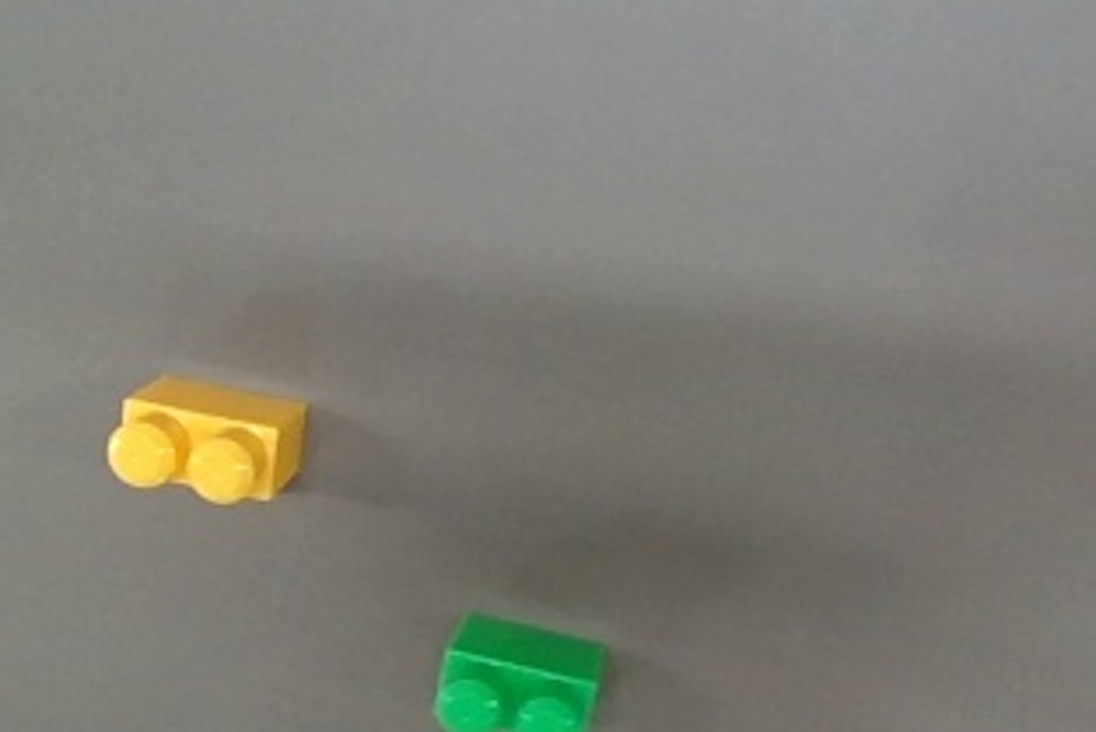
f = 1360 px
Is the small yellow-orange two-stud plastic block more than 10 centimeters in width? no
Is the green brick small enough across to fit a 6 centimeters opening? yes
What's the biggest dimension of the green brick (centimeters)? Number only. 6.4
